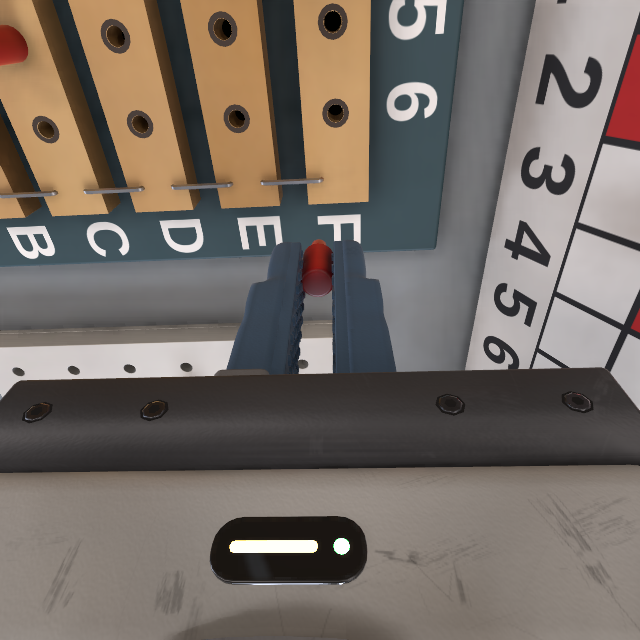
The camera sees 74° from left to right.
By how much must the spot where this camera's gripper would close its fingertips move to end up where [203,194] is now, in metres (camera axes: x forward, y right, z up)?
(0.042, -0.056, 0.039)

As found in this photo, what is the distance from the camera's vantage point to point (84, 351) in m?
0.257

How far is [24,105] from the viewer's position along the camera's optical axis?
0.561 feet

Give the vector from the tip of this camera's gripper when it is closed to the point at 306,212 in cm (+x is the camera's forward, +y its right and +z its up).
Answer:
(4.7, -0.6, 3.2)

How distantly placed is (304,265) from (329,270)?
0.033 feet

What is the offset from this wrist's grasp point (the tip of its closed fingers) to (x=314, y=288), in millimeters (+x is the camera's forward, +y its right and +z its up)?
(-13, -1, -10)

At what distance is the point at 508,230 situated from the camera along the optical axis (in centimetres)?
21.0

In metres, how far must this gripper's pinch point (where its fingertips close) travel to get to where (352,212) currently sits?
0.058

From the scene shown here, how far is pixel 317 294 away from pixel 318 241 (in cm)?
2.9

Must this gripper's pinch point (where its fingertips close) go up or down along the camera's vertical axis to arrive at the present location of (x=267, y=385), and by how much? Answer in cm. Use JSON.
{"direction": "down", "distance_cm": 3.3}

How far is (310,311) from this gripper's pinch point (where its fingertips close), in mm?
97

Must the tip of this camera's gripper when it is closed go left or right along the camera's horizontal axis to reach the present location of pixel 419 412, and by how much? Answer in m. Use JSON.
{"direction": "right", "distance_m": 0.017}

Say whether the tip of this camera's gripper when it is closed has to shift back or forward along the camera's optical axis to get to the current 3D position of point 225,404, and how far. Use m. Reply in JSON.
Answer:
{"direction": "back", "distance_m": 0.089}

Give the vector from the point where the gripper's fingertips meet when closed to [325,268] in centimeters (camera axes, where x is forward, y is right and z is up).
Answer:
(-1.6, 0.2, -0.3)

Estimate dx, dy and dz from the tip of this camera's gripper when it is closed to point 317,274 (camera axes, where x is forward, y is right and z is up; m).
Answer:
(-0.017, 0.000, -0.006)

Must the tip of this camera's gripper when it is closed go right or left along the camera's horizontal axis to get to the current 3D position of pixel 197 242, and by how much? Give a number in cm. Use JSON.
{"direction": "left", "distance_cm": 6.3}

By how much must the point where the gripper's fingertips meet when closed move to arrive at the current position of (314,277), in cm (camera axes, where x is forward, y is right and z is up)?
(-1.6, -0.1, -0.7)

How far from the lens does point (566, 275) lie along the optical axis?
0.190 meters

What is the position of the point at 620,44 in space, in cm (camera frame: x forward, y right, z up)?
(14.5, 10.2, 9.4)
